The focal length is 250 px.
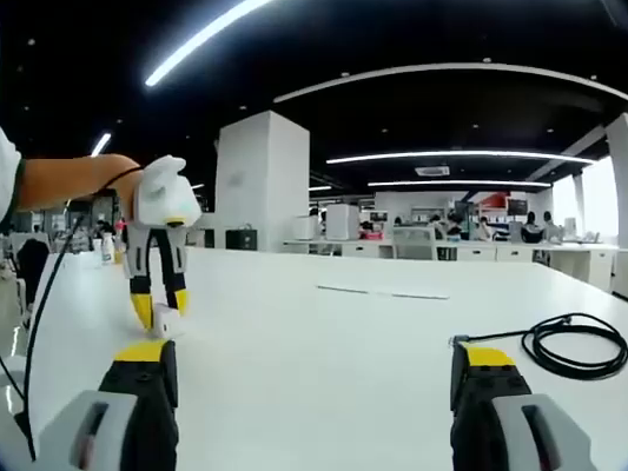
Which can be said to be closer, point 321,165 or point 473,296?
point 473,296

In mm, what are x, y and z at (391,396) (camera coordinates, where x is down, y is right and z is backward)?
(133, 65, -168)

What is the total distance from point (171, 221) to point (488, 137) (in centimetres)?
505.3

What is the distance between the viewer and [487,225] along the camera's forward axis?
16.071ft

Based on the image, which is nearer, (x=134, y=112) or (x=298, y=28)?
(x=298, y=28)

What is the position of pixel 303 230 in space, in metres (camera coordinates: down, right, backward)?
(-0.068, -0.134, -3.183)

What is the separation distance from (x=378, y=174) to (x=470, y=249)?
3.686 meters

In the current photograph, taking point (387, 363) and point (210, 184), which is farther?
point (210, 184)

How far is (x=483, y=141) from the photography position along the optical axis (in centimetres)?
372.9

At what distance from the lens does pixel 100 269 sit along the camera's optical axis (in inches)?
25.43

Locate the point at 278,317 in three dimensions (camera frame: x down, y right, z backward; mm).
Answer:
(128, -55, -372)

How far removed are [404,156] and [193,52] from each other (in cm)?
419.5

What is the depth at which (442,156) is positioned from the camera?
15.411ft

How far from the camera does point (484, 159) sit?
14.344ft

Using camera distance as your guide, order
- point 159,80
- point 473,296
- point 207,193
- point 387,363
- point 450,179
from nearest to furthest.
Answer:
point 387,363 → point 473,296 → point 159,80 → point 207,193 → point 450,179

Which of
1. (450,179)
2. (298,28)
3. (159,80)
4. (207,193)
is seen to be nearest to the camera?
(298,28)

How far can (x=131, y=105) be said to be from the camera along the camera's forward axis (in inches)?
99.50

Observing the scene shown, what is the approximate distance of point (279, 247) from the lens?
3.441 meters

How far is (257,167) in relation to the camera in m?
3.320

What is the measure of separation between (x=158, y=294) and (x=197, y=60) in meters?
2.832

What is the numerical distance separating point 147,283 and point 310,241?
274.4cm

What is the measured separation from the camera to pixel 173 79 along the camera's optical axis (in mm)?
2289

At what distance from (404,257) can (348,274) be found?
1.594m
